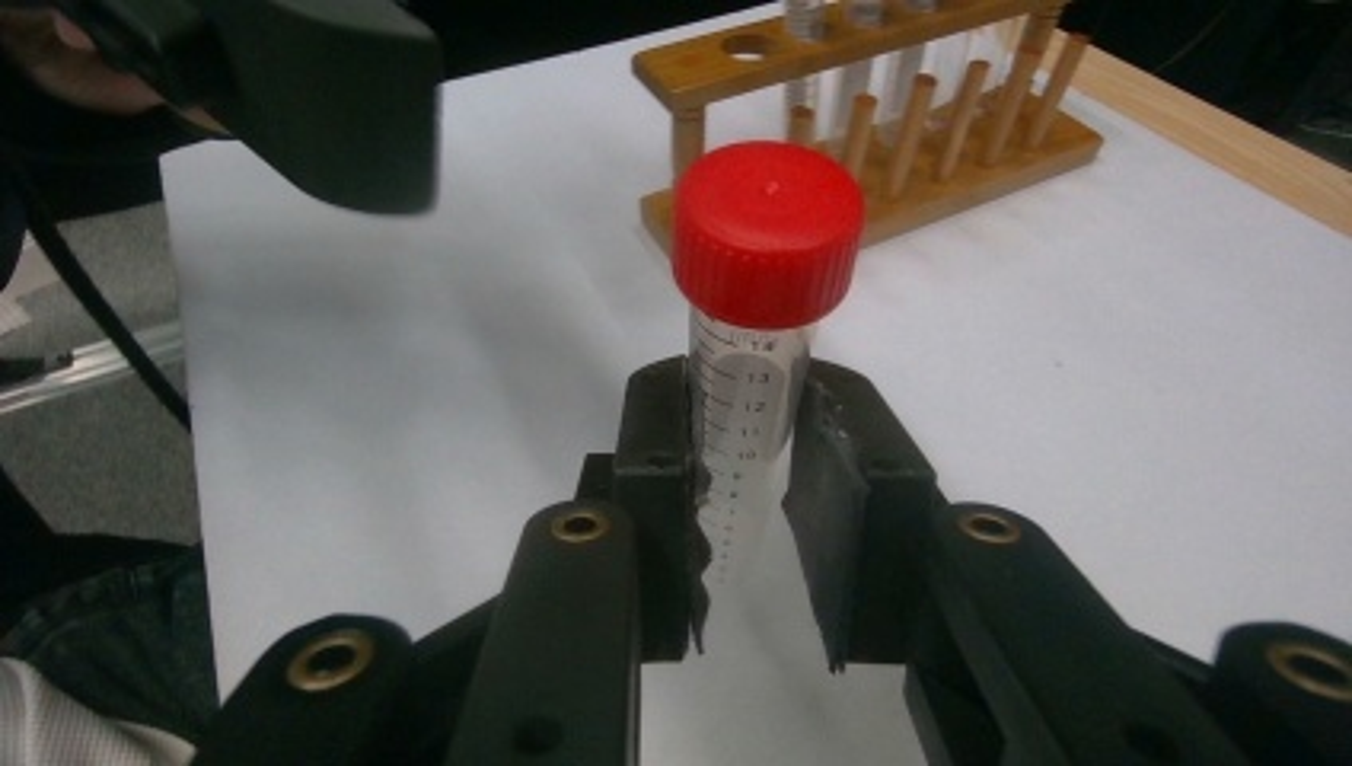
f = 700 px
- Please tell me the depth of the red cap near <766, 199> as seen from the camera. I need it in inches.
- 2.3 inches
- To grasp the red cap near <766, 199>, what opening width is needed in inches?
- 0.6 inches
